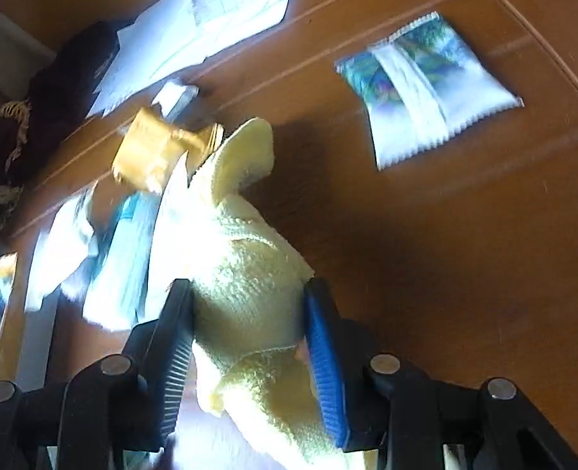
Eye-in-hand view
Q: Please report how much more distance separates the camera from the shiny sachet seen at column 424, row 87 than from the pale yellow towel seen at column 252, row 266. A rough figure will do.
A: 42 millimetres
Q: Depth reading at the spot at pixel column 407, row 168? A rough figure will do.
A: 168 millimetres
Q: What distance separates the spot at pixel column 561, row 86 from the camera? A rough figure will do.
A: 139 millimetres
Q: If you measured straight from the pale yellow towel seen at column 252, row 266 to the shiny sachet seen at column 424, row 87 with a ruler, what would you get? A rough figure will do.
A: 111 millimetres
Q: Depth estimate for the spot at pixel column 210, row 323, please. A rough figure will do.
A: 116 millimetres
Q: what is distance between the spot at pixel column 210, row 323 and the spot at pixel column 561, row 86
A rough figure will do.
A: 176 millimetres
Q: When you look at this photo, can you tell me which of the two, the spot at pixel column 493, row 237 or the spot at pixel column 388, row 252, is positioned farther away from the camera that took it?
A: The spot at pixel column 388, row 252
